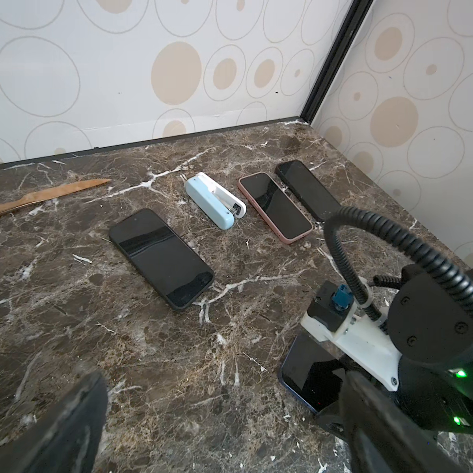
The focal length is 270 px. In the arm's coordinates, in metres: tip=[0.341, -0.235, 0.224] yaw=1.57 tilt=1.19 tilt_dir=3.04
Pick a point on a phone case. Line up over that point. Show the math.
Phone case: pixel (285, 240)
Where the gripper would land: (168, 447)
Gap right in the picture ≈ 0.160 m
Gap up in the picture ≈ 0.258 m
Picture right, in the arm's axes = (cos(yaw), sin(yaw)) = (cos(1.57), sin(1.57)) = (0.001, 1.000)
Picture up, in the arm's axes = (-sin(yaw), cos(yaw)) = (-1.000, 0.001)
Move = gap right · picture right + gap up · picture up = 0.160 · (0.001, 1.000) + 0.258 · (-1.000, 0.001) = (-0.258, 0.160) m
Target = tip + move = (0.341, -0.235) + (-0.258, 0.160) = (0.083, -0.075) m
Length of the move = √((-0.258)² + 0.160²) = 0.304 m
Lined up before the move (within 0.02 m)? 0.304 ≥ 0.02, so no
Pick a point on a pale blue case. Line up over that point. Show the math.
Pale blue case: pixel (206, 201)
Where the gripper would land: (168, 447)
Gap right in the picture ≈ 0.022 m
Gap up in the picture ≈ 0.294 m
Picture right, in the arm's axes = (cos(yaw), sin(yaw)) = (cos(1.57), sin(1.57)) = (0.001, 1.000)
Picture up, in the arm's axes = (-sin(yaw), cos(yaw)) = (-1.000, 0.001)
Move = gap right · picture right + gap up · picture up = 0.022 · (0.001, 1.000) + 0.294 · (-1.000, 0.001) = (-0.294, 0.022) m
Target = tip + move = (0.341, -0.235) + (-0.294, 0.022) = (0.047, -0.213) m
Length of the move = √((-0.294)² + 0.022²) = 0.295 m
Lined up before the move (within 0.02 m)? 0.295 ≥ 0.02, so no
